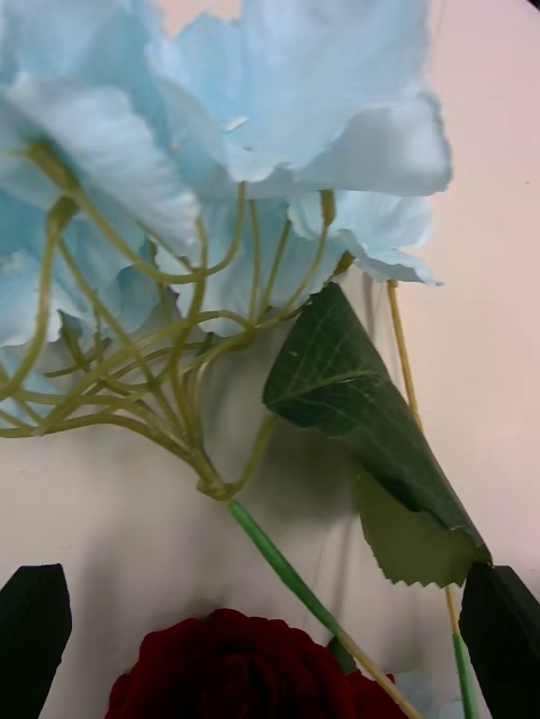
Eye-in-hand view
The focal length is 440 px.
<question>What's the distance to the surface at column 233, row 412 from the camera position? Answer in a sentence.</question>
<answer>The surface at column 233, row 412 has a depth from the camera of 0.154 m.</answer>
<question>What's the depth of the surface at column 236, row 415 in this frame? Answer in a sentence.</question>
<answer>From the lens, the surface at column 236, row 415 is about 0.154 m away.</answer>
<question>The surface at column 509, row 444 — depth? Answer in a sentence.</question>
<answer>In this image, the depth of the surface at column 509, row 444 is roughly 0.207 m.</answer>
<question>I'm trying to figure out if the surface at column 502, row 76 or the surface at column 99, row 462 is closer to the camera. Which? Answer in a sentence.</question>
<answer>The nearer to the camera, of the surface at column 502, row 76 and the surface at column 99, row 462, is the surface at column 99, row 462.</answer>
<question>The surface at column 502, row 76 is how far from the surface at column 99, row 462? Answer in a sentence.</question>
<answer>The real-world distance between the surface at column 99, row 462 and the surface at column 502, row 76 is approximately 0.240 m.</answer>
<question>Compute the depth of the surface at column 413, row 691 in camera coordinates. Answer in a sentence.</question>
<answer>Along the camera's viewing axis, the surface at column 413, row 691 is 0.186 m out.</answer>
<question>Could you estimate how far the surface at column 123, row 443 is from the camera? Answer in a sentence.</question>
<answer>The estimated depth of the surface at column 123, row 443 from the camera is 0.140 m.</answer>
